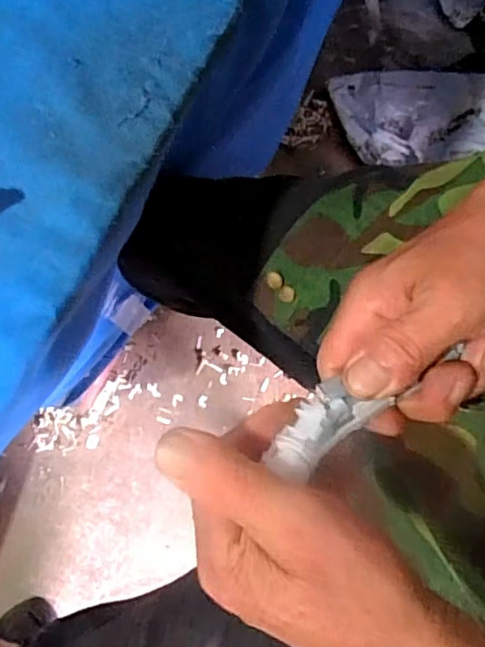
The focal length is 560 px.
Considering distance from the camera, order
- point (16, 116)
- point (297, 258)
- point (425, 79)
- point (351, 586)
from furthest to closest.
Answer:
point (425, 79) > point (297, 258) > point (16, 116) > point (351, 586)

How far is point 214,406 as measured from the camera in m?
0.933

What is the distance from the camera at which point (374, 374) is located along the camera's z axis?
275mm

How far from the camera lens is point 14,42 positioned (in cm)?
33.8

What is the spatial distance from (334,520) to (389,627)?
1.51 inches

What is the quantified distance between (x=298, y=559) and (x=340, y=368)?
94 mm

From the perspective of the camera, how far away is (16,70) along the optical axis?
333mm

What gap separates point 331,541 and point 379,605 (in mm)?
27

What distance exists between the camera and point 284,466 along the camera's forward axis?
268 mm

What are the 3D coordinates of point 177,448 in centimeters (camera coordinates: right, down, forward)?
(-2.9, 5.1, 25.2)

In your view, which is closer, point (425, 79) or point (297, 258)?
point (297, 258)

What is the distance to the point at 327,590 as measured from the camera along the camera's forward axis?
0.238 m

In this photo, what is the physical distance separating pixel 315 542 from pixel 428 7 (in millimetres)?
949

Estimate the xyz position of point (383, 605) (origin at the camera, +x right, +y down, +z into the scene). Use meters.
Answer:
(0.050, 0.101, 0.238)

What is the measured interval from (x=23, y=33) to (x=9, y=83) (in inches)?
1.65

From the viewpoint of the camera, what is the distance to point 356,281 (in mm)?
296

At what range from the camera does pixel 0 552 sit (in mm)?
882

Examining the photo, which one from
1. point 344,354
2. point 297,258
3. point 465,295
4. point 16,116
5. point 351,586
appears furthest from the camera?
point 297,258

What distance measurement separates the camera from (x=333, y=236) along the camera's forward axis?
1.511 feet

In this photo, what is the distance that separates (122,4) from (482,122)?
2.757 feet

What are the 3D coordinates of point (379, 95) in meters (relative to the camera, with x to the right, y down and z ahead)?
(0.248, -0.418, 0.986)

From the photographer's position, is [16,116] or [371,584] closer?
[371,584]
